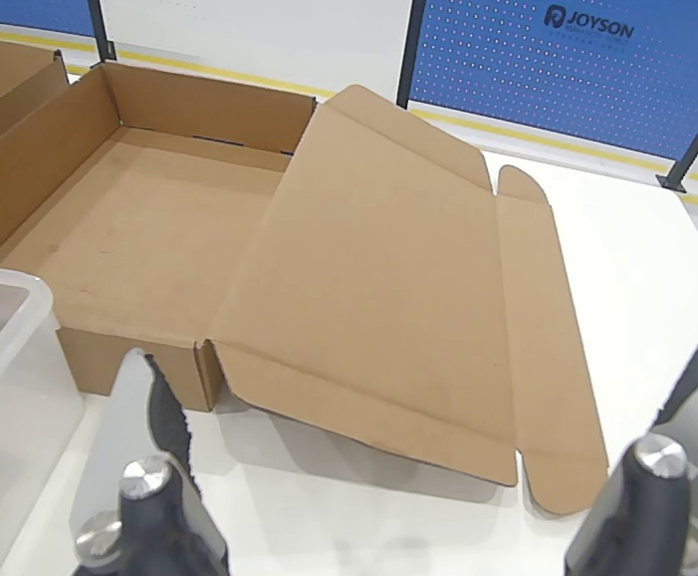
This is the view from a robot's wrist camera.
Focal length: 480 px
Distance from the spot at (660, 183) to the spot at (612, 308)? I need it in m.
2.406 m
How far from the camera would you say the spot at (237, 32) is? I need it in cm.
239.7 cm
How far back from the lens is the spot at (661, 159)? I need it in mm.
2337 mm
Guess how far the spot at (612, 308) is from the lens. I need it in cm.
40.8 cm
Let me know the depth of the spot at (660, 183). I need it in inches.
91.0 in
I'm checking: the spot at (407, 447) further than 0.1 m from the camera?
yes
